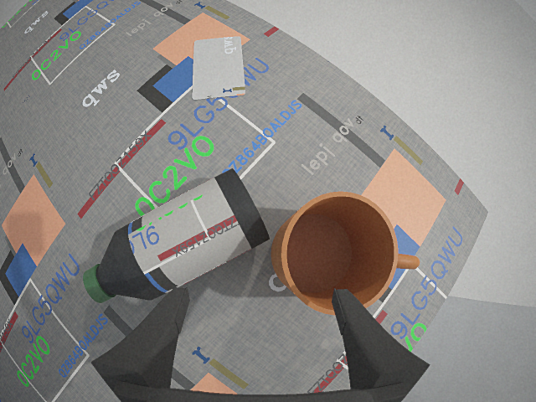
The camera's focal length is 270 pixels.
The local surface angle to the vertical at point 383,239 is 0°.
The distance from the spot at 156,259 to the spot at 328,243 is 142 mm.
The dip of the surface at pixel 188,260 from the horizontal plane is 36°.
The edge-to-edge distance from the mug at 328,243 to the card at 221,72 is 129 mm.
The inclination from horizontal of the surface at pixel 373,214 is 89°.
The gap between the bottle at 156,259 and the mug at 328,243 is 5 mm.
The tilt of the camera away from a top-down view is 11°.
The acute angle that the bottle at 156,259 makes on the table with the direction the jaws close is 29°.
